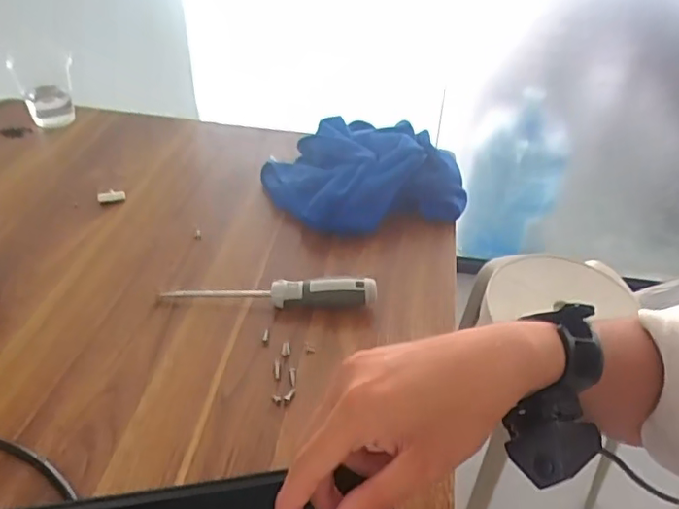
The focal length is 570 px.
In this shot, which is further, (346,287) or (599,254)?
(599,254)

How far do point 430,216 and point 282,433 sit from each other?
0.285 meters

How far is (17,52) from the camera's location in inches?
30.40

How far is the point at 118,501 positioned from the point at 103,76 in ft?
3.615

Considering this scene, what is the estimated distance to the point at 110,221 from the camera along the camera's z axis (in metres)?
0.599

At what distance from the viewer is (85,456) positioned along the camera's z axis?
38.5 cm

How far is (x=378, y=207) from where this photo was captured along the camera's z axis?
22.41 inches

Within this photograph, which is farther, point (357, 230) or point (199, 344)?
point (357, 230)

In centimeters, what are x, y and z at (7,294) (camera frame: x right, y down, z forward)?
(-28.0, 3.4, 49.6)

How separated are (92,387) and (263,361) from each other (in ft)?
0.404

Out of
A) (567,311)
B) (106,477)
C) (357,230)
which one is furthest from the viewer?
(357,230)

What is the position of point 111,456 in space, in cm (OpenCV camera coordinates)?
(-15.1, 13.4, 38.6)

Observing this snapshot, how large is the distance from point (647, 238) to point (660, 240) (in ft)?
0.125

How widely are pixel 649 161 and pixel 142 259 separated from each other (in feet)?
4.341

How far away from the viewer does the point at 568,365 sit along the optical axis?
309 millimetres

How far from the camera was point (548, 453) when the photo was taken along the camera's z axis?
0.298 m

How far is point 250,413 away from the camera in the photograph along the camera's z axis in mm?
414

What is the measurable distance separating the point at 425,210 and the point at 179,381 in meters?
0.295

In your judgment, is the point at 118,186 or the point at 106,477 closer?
the point at 106,477

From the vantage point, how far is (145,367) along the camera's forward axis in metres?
0.439

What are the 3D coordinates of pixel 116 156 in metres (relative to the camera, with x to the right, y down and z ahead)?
(-0.265, -0.116, 0.692)

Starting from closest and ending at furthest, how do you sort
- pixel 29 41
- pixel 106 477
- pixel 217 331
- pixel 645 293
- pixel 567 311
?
pixel 567 311
pixel 106 477
pixel 217 331
pixel 29 41
pixel 645 293

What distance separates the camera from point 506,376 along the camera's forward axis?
283 millimetres
